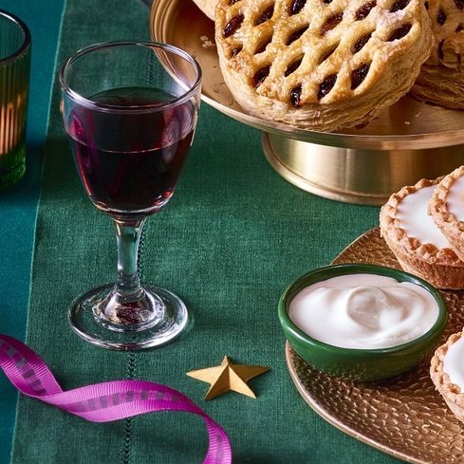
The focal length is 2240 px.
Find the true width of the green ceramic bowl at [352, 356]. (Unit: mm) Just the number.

67

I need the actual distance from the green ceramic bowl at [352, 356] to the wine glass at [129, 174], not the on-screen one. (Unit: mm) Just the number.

125

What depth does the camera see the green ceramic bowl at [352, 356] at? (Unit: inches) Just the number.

37.5

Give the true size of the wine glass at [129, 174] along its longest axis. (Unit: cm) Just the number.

13.7

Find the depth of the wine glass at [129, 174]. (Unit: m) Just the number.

0.970

